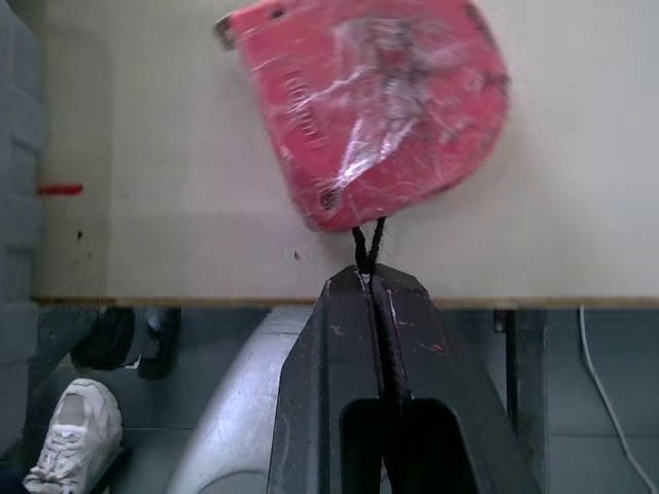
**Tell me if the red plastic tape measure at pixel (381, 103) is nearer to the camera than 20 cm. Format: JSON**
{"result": true}

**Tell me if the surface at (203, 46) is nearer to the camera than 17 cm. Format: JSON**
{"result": true}

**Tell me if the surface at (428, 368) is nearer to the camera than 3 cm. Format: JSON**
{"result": false}

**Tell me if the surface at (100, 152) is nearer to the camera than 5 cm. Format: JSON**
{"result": false}

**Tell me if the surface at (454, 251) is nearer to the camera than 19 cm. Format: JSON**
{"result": true}

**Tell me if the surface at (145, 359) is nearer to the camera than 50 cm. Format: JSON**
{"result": false}

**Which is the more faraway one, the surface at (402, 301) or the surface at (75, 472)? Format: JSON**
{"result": "surface at (75, 472)"}

